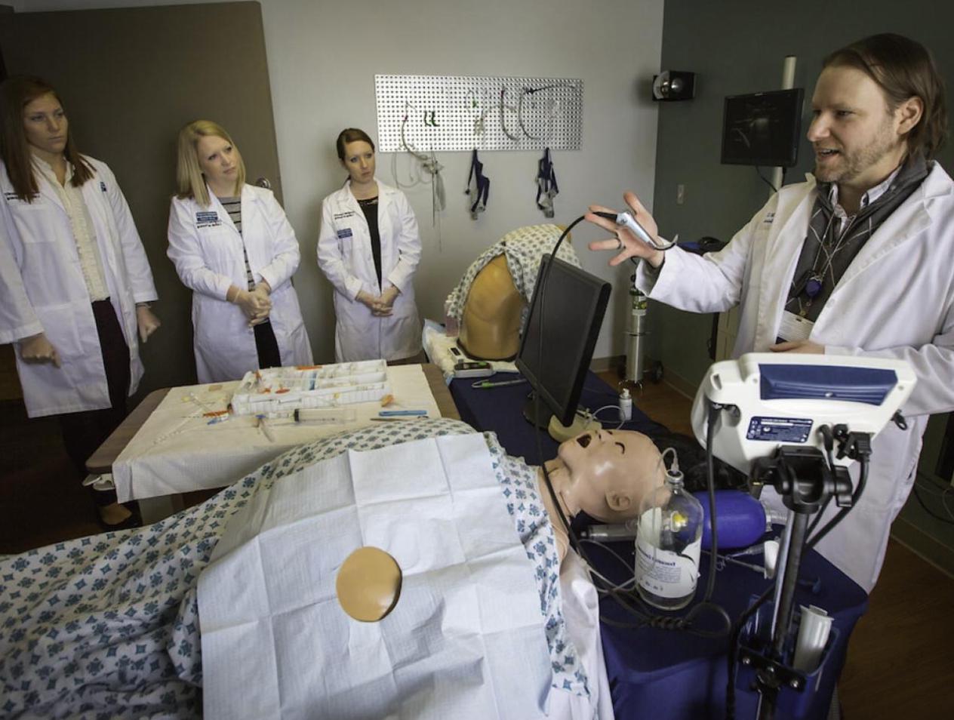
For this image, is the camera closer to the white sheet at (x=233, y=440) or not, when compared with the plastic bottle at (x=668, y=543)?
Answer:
no
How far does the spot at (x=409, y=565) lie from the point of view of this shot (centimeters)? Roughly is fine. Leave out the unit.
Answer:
131
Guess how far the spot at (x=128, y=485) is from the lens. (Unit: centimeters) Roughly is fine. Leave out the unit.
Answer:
178
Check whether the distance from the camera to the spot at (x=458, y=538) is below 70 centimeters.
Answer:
no
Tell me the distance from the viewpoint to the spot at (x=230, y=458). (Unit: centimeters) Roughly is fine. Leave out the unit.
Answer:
180
